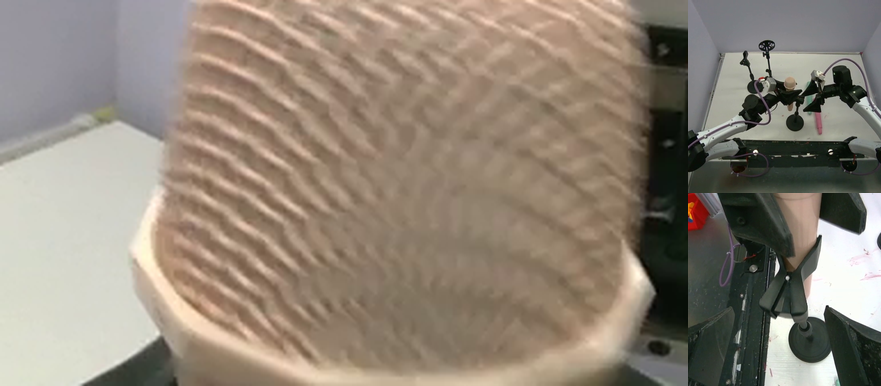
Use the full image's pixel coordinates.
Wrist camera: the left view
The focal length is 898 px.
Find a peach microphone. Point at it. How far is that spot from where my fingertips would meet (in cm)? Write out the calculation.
Where the fingertips would meet: pixel (388, 317), depth ≈ 14.9 cm
Peach microphone: pixel (403, 217), depth ≈ 7.7 cm
Ahead = object depth - fingertip depth = 7.7 - 14.9 = -7.2 cm
Right of the fingertips ≈ 0.4 cm
Down from the fingertips ≈ -1.8 cm
Distance = sqrt(ahead^2 + right^2 + down^2) = sqrt((-7.2)^2 + 0.4^2 + (-1.8)^2) = 7.4 cm
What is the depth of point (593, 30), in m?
0.083
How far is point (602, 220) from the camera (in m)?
0.085
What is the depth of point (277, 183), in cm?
7.8
